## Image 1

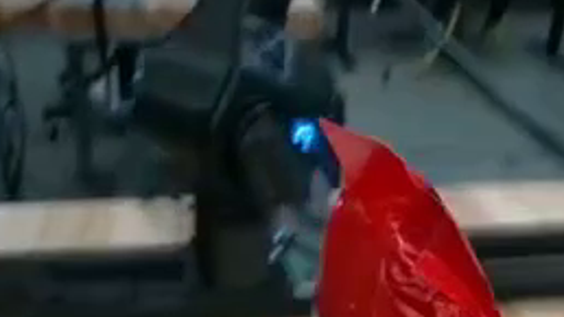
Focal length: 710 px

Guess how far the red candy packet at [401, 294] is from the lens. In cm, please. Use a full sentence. The camera sees the red candy packet at [401, 294] at a depth of 8 cm.
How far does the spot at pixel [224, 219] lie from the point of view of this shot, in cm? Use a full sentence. The distance from the camera to the spot at pixel [224, 219] is 41 cm.
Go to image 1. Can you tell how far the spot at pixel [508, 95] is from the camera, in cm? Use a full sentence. From where the picture was taken, the spot at pixel [508, 95] is about 345 cm away.
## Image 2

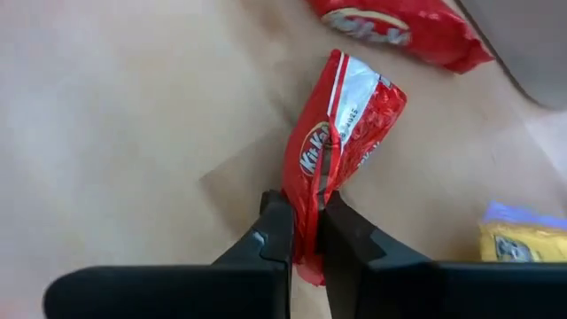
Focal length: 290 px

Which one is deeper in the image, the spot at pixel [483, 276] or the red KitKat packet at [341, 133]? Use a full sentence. In this photo, of the red KitKat packet at [341, 133] and the spot at pixel [483, 276], the more distant one is the red KitKat packet at [341, 133].
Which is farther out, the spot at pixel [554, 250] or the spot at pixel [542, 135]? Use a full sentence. Between the spot at pixel [542, 135] and the spot at pixel [554, 250], the one that lies farther from the camera is the spot at pixel [542, 135].
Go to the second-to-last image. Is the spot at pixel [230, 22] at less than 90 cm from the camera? yes
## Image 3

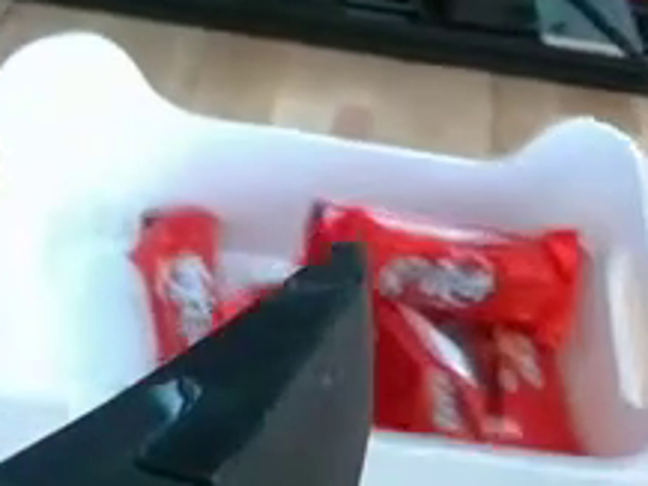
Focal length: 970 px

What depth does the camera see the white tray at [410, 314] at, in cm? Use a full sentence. The white tray at [410, 314] has a depth from the camera of 30 cm.
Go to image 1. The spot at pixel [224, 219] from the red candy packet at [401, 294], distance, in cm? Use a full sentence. The red candy packet at [401, 294] lies at a distance from the spot at pixel [224, 219] of about 33 cm.
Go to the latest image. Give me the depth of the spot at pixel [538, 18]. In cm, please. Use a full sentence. Measured from the camera, the spot at pixel [538, 18] is 46 cm away.
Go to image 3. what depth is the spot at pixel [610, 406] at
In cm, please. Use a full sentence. The camera is separated from the spot at pixel [610, 406] by 27 cm.
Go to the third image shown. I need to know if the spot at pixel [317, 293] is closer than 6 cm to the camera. no
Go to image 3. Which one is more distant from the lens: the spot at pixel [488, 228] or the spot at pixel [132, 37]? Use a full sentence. Of the spot at pixel [488, 228] and the spot at pixel [132, 37], the camera is farther from the spot at pixel [132, 37].
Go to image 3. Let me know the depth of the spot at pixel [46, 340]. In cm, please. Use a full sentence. The depth of the spot at pixel [46, 340] is 33 cm.
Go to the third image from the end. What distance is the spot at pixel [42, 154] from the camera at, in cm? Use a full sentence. Relative to the camera, the spot at pixel [42, 154] sits at a depth of 259 cm.
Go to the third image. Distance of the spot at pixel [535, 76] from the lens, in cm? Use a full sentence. Measured from the camera, the spot at pixel [535, 76] is 47 cm away.
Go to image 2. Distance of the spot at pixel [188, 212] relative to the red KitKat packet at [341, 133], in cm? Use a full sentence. The vector from the red KitKat packet at [341, 133] to the spot at pixel [188, 212] has a length of 7 cm.
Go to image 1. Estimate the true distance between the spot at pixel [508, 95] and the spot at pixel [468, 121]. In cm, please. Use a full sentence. The straight-line distance between the spot at pixel [508, 95] and the spot at pixel [468, 121] is 40 cm.
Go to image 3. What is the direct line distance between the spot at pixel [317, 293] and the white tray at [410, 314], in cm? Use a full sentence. The distance from the spot at pixel [317, 293] to the white tray at [410, 314] is 21 cm.
